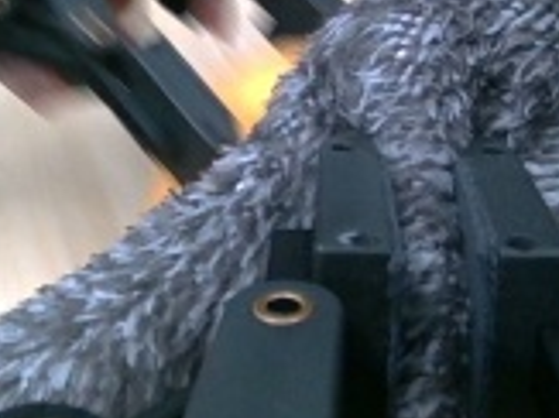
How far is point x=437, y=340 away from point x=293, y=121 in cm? 3.6 centimeters.
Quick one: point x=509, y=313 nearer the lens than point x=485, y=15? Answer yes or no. Yes.
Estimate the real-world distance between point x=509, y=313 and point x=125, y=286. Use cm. 4.3 centimeters.
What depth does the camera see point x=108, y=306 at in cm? 8.7 centimeters.
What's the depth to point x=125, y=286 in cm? 8.8 centimeters.
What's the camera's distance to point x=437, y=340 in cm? 8.4 centimeters.
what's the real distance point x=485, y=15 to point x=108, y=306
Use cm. 6.3 centimeters.
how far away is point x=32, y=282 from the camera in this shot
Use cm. 30.0 centimeters.
